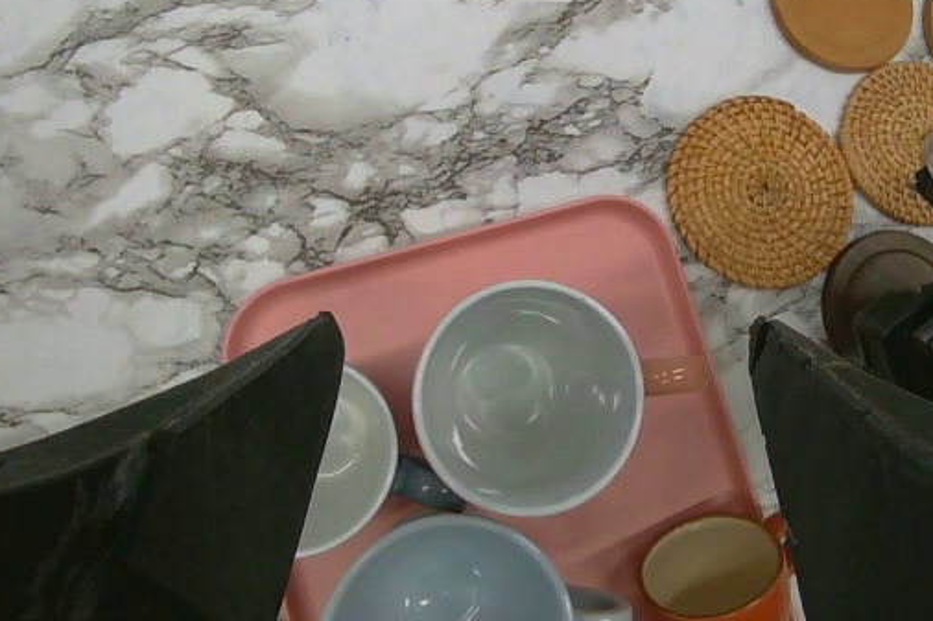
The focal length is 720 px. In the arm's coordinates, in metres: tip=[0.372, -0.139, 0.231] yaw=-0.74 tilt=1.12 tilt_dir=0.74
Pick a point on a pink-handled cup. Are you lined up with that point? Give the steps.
Pink-handled cup: pixel (528, 395)
Spot straight below the gripper: (486, 382)
Gap right in the image: about 0.018 m
Gap up in the image: about -0.005 m
Image right, in the arm's axes = (cos(yaw), sin(yaw)) = (cos(-0.74), sin(-0.74)) = (0.738, -0.674)
Image up, in the arm's axes = (-sin(yaw), cos(yaw)) = (0.674, 0.738)
Move = gap right * image right + gap up * image up = 0.018 * (0.738, -0.674) + (-0.005) * (0.674, 0.738) = (0.010, -0.016) m
Goal = tip + move = (0.372, -0.139) + (0.010, -0.016) = (0.382, -0.155) m
Length of the move = sqrt(0.010^2 + (-0.016)^2) = 0.019 m
Lined up (within 0.02 m)? 0.019 < 0.02, so yes
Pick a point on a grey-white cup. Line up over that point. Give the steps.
Grey-white cup: pixel (354, 459)
Spot straight below the gripper: (486, 382)
Gap right in the image: about -0.050 m
Gap up in the image: about -0.031 m
Image right, in the arm's axes = (cos(yaw), sin(yaw)) = (cos(-0.74), sin(-0.74)) = (0.738, -0.674)
Image up, in the arm's axes = (-sin(yaw), cos(yaw)) = (0.674, 0.738)
Move = gap right * image right + gap up * image up = -0.050 * (0.738, -0.674) + (-0.031) * (0.674, 0.738) = (-0.058, 0.011) m
Goal = tip + move = (0.372, -0.139) + (-0.058, 0.011) = (0.314, -0.128) m
Length of the move = sqrt((-0.058)^2 + 0.011^2) = 0.059 m
Lined up before moving (within 0.02 m)? 0.059 >= 0.02, so no
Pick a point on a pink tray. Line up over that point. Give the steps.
Pink tray: pixel (589, 238)
Spot straight below the gripper: (486, 382)
Gap right in the image: about 0.053 m
Gap up in the image: about 0.075 m
Image right, in the arm's axes = (cos(yaw), sin(yaw)) = (cos(-0.74), sin(-0.74)) = (0.738, -0.674)
Image up, in the arm's axes = (-sin(yaw), cos(yaw)) = (0.674, 0.738)
Move = gap right * image right + gap up * image up = 0.053 * (0.738, -0.674) + 0.075 * (0.674, 0.738) = (0.090, 0.020) m
Goal = tip + move = (0.372, -0.139) + (0.090, 0.020) = (0.462, -0.119) m
Length of the move = sqrt(0.090^2 + 0.020^2) = 0.092 m
Lined up before moving (within 0.02 m)? 0.092 >= 0.02, so no
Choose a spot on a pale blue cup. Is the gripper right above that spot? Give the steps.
Pale blue cup: pixel (456, 607)
Spot straight below the gripper: (486, 382)
Gap right in the image: about -0.009 m
Gap up in the image: about -0.091 m
Image right, in the arm's axes = (cos(yaw), sin(yaw)) = (cos(-0.74), sin(-0.74)) = (0.738, -0.674)
Image up, in the arm's axes = (-sin(yaw), cos(yaw)) = (0.674, 0.738)
Move = gap right * image right + gap up * image up = -0.009 * (0.738, -0.674) + (-0.091) * (0.674, 0.738) = (-0.068, -0.061) m
Goal = tip + move = (0.372, -0.139) + (-0.068, -0.061) = (0.304, -0.200) m
Length of the move = sqrt((-0.068)^2 + (-0.061)^2) = 0.091 m
Lined up (within 0.02 m)? 0.091 >= 0.02, so no
